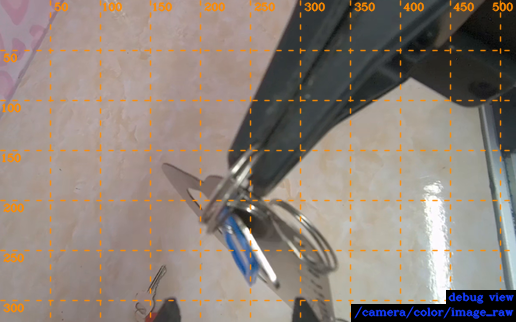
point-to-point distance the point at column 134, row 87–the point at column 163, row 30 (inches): 4.5
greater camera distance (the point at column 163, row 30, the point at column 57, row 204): point at column 163, row 30
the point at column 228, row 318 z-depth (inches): 12.1
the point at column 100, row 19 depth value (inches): 20.5
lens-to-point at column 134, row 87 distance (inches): 17.5
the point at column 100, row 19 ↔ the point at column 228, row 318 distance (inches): 20.8
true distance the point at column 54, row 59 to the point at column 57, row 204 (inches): 10.8
